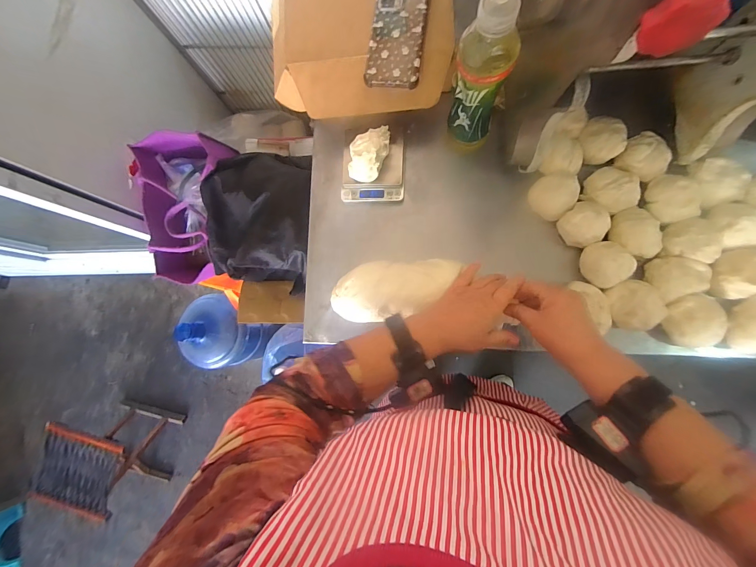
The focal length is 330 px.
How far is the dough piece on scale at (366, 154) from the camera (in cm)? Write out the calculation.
Endpoints: (369, 128), (369, 183)
Actual size ≈ 8.6 cm
Size in pixels = 183 - 128 = 55 px
Distance from the camera = focal length * actual size / size in pixels = 330 * 8.6 / 55 = 51.6 cm
